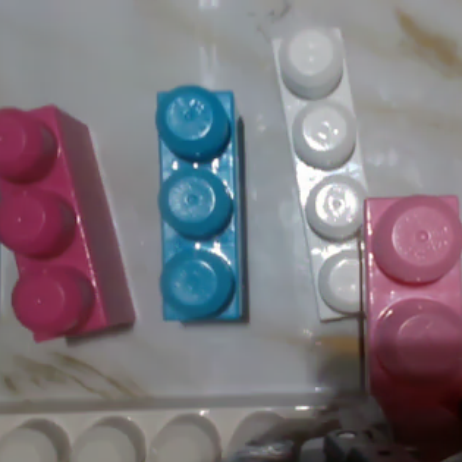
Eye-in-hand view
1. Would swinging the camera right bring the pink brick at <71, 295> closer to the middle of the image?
No
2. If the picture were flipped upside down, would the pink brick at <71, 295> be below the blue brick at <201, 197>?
No
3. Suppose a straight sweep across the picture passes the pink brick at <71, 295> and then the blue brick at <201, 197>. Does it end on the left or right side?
Right
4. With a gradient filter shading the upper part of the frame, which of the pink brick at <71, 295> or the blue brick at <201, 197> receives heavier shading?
The blue brick
